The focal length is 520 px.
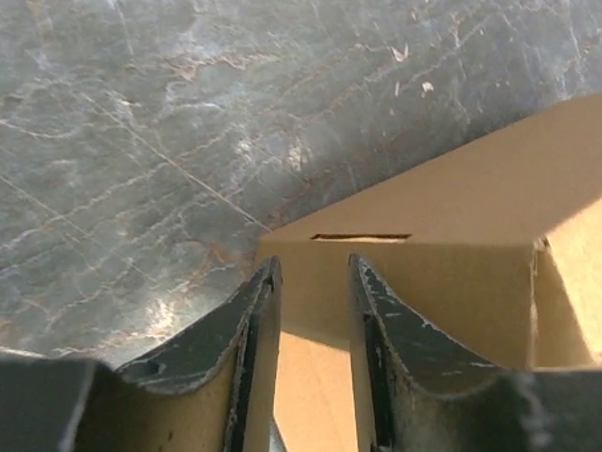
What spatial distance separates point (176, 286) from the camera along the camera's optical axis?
0.645 feet

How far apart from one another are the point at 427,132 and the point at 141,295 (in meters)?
0.17

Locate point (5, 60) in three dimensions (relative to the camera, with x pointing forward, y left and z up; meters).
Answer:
(0.165, 0.093, 0.052)

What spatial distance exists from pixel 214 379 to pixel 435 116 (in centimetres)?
24.0

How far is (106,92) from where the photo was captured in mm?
182

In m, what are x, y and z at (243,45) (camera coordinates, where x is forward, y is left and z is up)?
(0.212, 0.023, 0.074)

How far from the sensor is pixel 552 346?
0.10m

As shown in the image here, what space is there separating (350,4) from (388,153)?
0.243 feet

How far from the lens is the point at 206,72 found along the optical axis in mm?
203

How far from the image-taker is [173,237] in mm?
196

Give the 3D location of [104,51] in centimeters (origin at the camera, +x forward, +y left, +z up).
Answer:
(18.1, 6.9, 6.1)

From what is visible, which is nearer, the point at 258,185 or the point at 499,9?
the point at 258,185

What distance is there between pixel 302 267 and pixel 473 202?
0.06 metres

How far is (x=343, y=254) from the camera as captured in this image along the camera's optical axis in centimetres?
16.2

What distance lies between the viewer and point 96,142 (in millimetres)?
180

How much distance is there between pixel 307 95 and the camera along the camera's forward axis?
0.23 m

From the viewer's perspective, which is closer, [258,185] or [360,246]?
[360,246]

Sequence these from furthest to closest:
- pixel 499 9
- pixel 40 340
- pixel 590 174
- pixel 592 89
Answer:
pixel 592 89
pixel 499 9
pixel 40 340
pixel 590 174

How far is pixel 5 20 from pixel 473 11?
9.62 inches

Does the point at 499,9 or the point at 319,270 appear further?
the point at 499,9

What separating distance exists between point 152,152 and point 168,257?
0.04 m

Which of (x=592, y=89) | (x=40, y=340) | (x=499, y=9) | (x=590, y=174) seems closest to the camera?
(x=590, y=174)

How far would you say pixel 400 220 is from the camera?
0.542 feet
